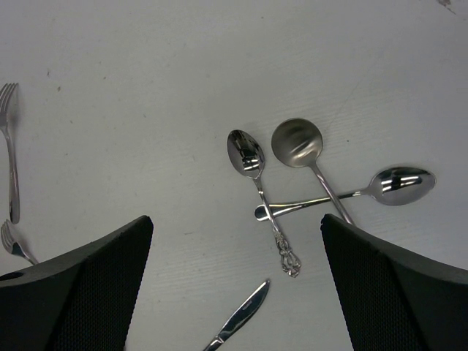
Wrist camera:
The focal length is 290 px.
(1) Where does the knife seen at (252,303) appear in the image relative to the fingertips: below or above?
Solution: below
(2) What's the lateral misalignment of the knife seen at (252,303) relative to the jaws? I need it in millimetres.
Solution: right: 16 mm
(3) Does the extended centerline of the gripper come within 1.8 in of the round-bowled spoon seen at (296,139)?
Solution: no
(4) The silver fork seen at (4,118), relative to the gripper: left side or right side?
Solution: left
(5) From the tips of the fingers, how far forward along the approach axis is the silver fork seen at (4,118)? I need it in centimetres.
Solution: 22.9 cm
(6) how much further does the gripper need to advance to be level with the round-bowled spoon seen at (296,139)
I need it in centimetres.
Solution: 12.1 cm
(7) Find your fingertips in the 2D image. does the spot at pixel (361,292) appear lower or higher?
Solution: lower
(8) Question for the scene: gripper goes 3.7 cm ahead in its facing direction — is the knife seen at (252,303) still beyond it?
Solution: no
